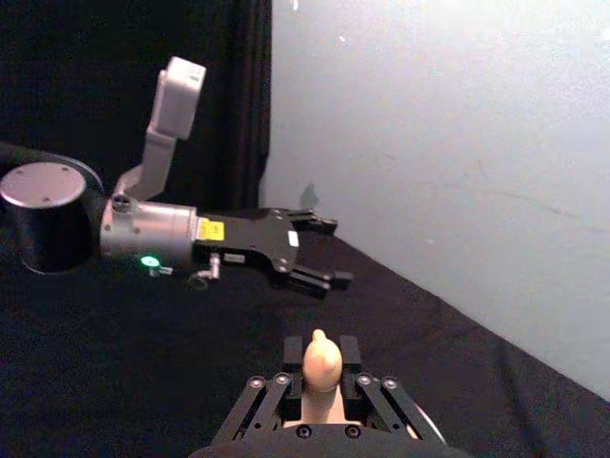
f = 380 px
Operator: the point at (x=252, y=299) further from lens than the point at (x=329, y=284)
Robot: yes
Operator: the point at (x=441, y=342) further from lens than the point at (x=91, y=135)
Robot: no
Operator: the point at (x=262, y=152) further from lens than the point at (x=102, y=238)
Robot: yes
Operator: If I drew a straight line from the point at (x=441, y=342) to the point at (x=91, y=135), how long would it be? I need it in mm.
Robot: 837 millimetres
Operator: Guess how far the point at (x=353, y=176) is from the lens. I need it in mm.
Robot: Depth: 719 millimetres.
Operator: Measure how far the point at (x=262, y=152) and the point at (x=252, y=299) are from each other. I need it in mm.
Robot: 552 millimetres
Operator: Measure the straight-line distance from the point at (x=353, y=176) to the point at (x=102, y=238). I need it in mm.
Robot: Around 498 millimetres, point to point.
